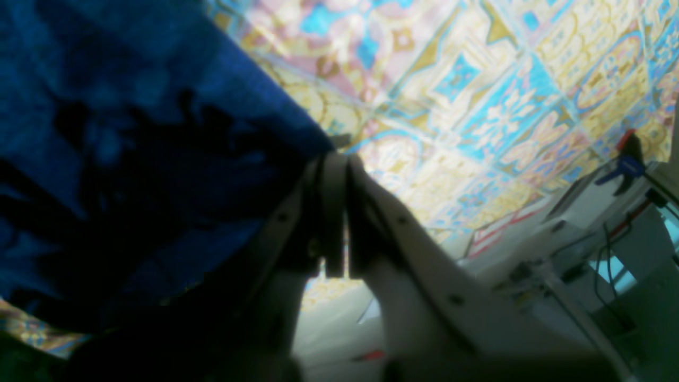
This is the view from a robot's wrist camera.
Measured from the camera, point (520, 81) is twenty-two centimetres away.
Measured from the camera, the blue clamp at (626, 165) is forty-four centimetres away.
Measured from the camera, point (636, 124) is forty centimetres away.
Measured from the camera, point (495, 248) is fifty-four centimetres away.
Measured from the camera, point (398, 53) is sixteen centimetres away.
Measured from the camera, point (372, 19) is fourteen centimetres away.
